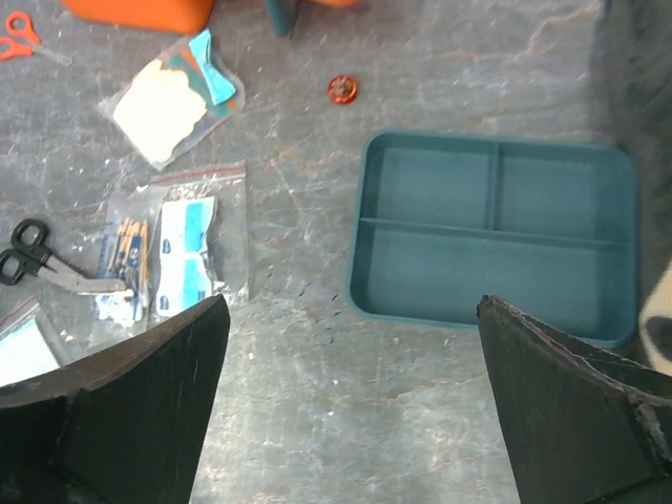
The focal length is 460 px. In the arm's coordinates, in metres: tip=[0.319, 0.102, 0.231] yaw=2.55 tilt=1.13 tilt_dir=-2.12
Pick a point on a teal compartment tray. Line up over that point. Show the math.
Teal compartment tray: at (497, 215)
Where the gripper would land: (380, 338)
Error right in the image ≈ 0.099 m
Error up in the image ≈ 0.099 m
Image right, in the arm's axes = (cos(yaw), sin(yaw)) = (cos(2.55), sin(2.55)) = (-0.830, 0.558)
Image up, in the arm's axes = (-sin(yaw), cos(yaw)) = (-0.558, -0.830)
Move = error right * image right + error up * image up = 0.099 * (-0.830, 0.558) + 0.099 * (-0.558, -0.830) = (-0.137, -0.027) m
Goal = tip + move = (0.319, 0.102) + (-0.137, -0.027) = (0.182, 0.075) m
Distance to move = sqrt((-0.137)^2 + (-0.027)^2) = 0.140 m
Already lined up (within 0.02 m)? 0.140 >= 0.02, so no
